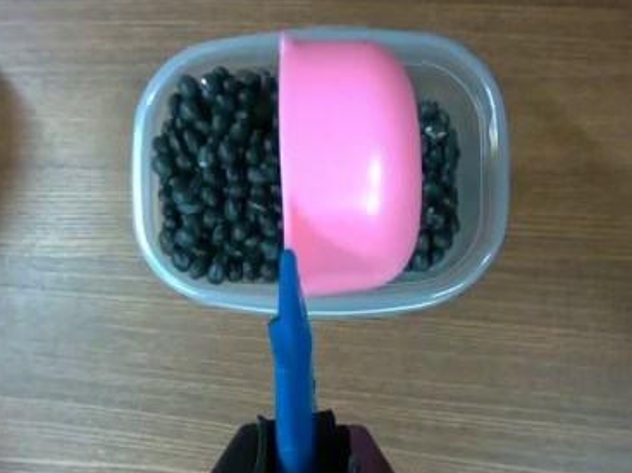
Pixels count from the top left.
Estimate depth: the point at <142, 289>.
12.5 inches
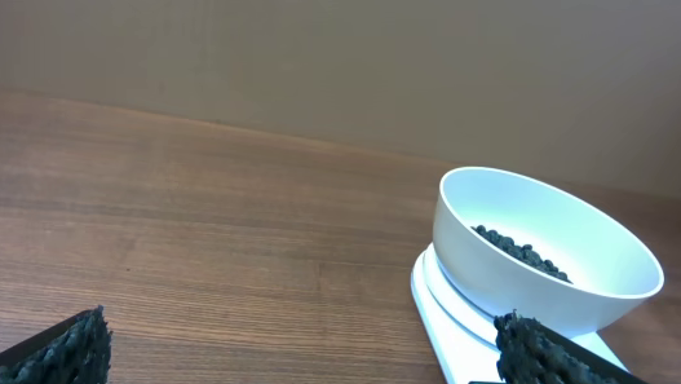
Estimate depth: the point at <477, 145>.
26.7 inches
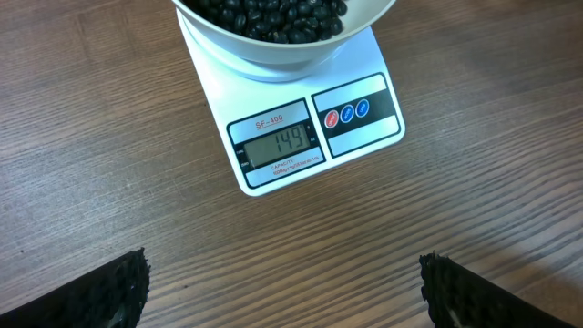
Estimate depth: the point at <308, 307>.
10.0 inches
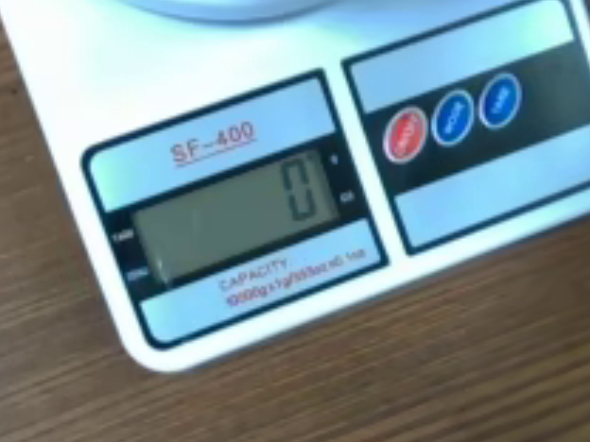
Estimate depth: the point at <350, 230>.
9.7 inches
